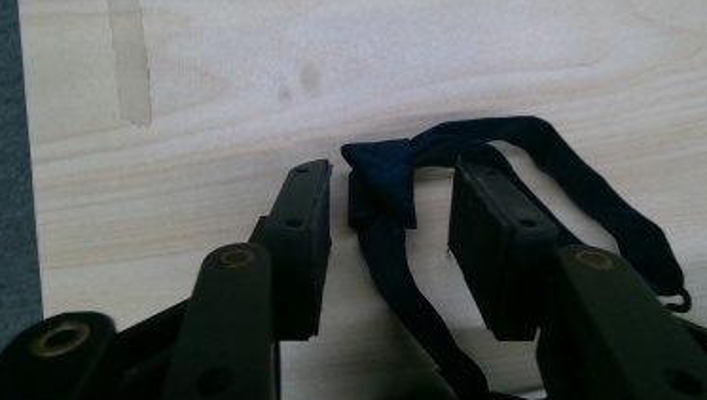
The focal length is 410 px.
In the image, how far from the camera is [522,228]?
7.3cm

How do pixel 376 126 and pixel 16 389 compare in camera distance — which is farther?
pixel 376 126

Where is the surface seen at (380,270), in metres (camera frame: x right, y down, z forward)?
(0.008, 0.020, 0.116)

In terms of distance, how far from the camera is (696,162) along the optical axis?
0.122 meters

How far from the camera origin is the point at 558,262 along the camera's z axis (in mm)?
71

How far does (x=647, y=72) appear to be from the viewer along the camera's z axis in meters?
0.123

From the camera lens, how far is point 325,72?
124 millimetres

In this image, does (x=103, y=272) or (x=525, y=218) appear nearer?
(x=525, y=218)

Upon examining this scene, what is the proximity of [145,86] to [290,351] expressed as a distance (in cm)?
9.1

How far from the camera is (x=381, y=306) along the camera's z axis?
12.1cm

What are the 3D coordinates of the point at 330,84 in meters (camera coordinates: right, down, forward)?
(-0.007, -0.035, 0.124)

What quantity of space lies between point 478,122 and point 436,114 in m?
0.015

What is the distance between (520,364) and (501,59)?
0.092 metres

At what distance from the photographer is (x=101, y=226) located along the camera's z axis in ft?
0.404

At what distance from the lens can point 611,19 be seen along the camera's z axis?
124 millimetres

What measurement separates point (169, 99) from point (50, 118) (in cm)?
3.6

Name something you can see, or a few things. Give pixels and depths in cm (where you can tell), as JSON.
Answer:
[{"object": "dark bow tie", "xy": [389, 182]}, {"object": "strap", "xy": [616, 224], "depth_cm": 10.6}]

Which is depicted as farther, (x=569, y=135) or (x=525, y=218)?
(x=569, y=135)
